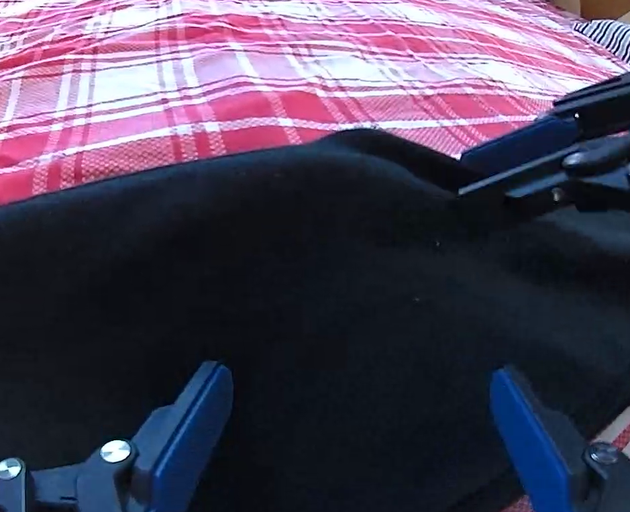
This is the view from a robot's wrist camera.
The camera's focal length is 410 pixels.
[request] Give the depth of the point at (319,79) relative to the camera. Answer in metres.
[reply] 0.25 metres
[request] Give the depth of the point at (498,245) relative to the camera. Answer in metres.
[reply] 0.16 metres
[request] Give the depth of the point at (196,66) relative to the camera. Answer in metres.
[reply] 0.24 metres
[request] Give the depth of the point at (426,209) relative to the camera. Answer in metres.
[reply] 0.16 metres
[request] Give the depth of the point at (549,78) relative to the camera. Answer in metres.
[reply] 0.36 metres
